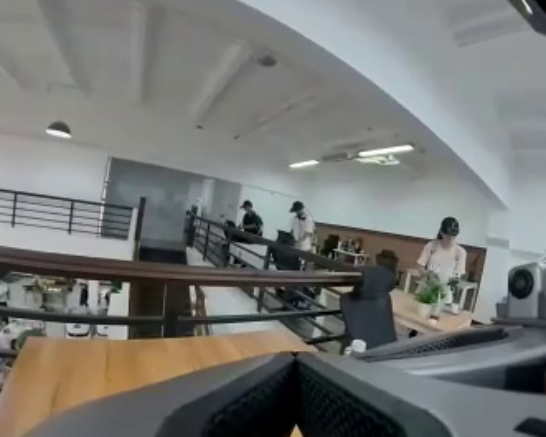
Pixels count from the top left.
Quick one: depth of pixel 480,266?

about 3.52m

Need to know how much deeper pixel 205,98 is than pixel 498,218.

about 1.65m

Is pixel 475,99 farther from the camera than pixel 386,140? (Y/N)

N

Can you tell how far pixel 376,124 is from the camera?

about 4.22m

